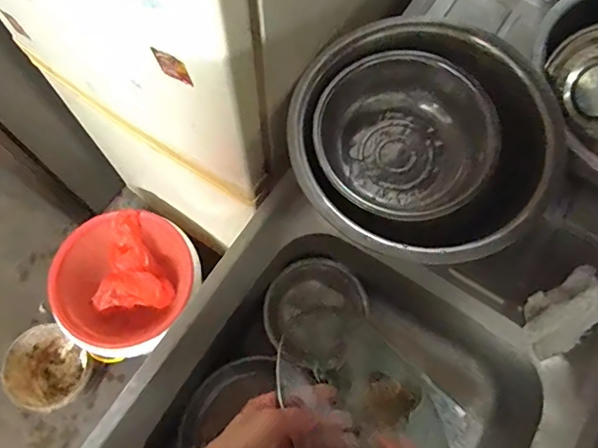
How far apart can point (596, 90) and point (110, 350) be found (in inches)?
43.66

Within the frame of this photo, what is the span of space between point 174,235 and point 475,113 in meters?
0.790

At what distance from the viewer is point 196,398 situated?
68.4 centimetres

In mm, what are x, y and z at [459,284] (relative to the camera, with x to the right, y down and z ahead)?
(218, 82, 658)

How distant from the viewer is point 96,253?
1120mm

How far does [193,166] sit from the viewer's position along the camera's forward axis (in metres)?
0.787

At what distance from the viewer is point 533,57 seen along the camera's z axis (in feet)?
2.115

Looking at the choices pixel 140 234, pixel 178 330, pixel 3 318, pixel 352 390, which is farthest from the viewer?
pixel 3 318

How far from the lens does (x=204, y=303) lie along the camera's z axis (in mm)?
637

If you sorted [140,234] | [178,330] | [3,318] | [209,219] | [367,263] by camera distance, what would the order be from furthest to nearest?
[3,318] → [209,219] → [140,234] → [367,263] → [178,330]

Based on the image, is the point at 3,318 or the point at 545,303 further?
the point at 3,318

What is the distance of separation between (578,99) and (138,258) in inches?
37.37

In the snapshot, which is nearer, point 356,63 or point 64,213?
point 356,63

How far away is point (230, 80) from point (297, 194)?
22.7cm

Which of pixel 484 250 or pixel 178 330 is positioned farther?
pixel 178 330

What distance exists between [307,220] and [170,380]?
276 mm

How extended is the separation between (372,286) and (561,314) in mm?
322

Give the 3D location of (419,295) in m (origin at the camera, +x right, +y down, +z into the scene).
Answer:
(0.206, 0.123, 0.832)

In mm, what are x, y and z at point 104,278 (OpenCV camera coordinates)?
(-452, 126, 1128)

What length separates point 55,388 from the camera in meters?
1.351

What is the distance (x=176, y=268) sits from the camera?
1.196 meters

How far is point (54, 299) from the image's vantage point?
1.099m

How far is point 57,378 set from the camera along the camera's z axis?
1363 millimetres
